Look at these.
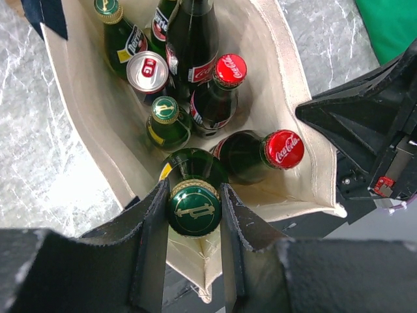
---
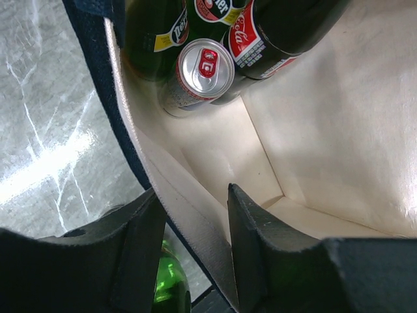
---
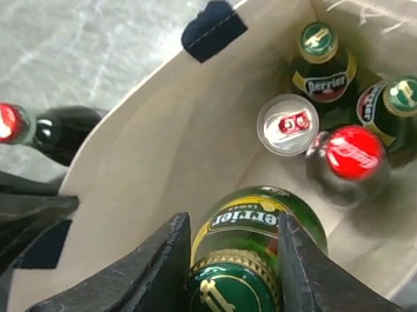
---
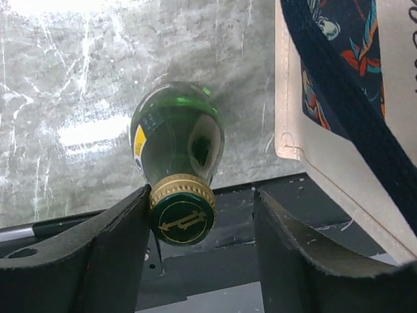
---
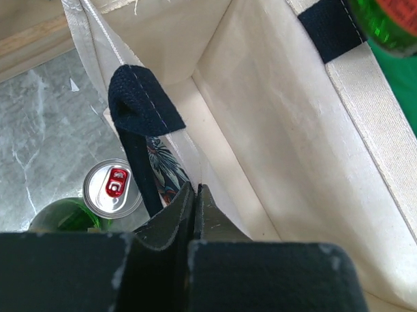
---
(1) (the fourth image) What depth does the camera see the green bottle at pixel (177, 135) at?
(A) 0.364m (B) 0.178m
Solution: B
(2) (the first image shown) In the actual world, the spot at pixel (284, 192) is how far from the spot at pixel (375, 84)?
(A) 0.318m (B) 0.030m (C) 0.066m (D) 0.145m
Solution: D
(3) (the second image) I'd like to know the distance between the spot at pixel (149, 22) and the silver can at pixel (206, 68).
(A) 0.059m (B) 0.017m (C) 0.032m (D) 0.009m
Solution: A
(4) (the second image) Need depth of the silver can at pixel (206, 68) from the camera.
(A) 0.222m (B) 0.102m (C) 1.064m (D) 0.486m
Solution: A
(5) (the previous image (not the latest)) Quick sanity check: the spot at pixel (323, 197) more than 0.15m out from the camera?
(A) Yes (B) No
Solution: A
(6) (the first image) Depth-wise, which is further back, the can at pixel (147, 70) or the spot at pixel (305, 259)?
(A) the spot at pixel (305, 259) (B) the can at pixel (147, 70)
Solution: B
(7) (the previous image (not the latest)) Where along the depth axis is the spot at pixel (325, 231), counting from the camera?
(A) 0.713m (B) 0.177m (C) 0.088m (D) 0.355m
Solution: D
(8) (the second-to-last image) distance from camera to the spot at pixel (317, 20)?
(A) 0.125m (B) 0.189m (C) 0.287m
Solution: B
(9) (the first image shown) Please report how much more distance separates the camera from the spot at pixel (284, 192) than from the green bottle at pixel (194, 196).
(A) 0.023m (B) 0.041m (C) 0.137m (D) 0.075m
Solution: C
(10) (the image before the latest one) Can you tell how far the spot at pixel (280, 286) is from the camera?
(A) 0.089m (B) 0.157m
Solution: A
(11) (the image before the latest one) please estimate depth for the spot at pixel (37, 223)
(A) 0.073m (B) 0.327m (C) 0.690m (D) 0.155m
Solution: B
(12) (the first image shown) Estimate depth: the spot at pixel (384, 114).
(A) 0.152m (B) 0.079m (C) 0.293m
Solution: A
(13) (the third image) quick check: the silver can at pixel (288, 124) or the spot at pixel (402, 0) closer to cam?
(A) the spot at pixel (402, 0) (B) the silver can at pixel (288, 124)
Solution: A
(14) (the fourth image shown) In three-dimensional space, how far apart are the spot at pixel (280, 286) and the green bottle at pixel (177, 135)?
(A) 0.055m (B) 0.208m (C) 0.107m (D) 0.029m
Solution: C
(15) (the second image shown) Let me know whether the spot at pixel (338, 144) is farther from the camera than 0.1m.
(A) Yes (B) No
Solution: A
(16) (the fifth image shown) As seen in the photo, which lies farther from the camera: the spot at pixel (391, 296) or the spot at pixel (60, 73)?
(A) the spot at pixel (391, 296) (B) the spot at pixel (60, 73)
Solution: B
